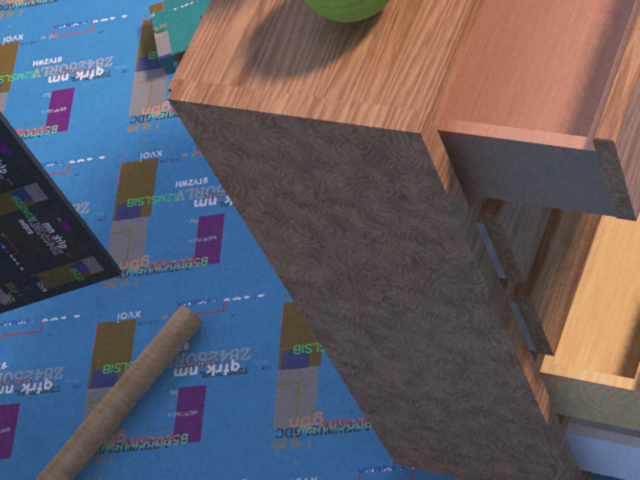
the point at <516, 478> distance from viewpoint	1.27 meters
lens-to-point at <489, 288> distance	1.02 meters
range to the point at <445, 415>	1.22 meters
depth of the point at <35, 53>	1.72 meters
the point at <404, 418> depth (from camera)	1.25 meters
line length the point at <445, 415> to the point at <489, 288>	0.22 meters
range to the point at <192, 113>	0.96 meters
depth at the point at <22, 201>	1.32 meters
